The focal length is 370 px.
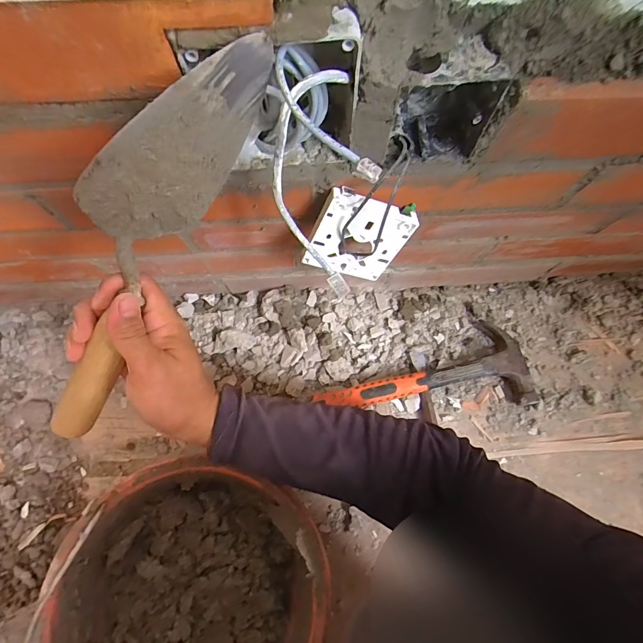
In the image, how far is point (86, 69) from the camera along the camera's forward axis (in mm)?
208

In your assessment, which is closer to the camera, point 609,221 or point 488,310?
point 609,221

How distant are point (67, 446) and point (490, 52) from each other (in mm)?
631

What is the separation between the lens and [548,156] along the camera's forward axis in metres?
0.30

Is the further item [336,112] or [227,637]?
[227,637]

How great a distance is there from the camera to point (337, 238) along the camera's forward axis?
351 millimetres

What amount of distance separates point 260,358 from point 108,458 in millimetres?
245

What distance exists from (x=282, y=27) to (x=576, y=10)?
0.596 ft

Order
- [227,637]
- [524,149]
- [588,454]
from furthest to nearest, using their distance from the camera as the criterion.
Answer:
[588,454] > [227,637] > [524,149]

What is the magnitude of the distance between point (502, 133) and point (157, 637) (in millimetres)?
548

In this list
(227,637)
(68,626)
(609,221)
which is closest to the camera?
(68,626)

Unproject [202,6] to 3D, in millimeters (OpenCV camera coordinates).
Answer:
(-58, -154, 181)

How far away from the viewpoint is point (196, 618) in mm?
363

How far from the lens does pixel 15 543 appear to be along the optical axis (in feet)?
1.52

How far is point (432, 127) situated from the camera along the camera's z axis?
11.99 inches

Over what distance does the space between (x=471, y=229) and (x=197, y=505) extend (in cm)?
42.5

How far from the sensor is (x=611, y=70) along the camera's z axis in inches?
9.68

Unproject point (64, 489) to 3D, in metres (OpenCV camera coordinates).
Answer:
(-0.341, 0.223, 0.490)

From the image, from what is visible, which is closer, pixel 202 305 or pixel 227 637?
pixel 227 637

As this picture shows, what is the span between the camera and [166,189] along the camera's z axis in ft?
0.82

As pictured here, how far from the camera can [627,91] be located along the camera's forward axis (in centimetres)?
24.7

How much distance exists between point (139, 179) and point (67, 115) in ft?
0.21

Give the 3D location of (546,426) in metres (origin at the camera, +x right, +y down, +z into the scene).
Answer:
(0.317, 0.148, 0.518)
